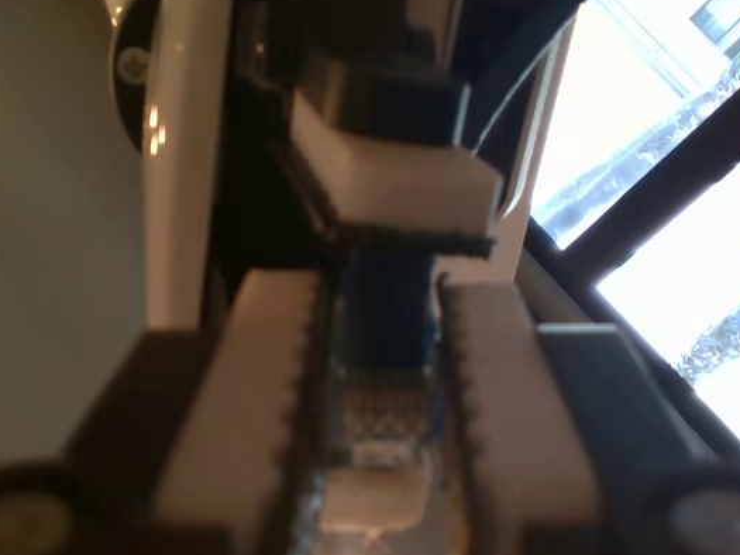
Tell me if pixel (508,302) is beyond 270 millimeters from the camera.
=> no
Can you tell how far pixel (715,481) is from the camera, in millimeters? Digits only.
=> 73
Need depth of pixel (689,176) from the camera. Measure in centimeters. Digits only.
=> 241
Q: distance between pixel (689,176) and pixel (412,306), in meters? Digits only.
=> 2.48
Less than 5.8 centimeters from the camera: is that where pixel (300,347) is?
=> no
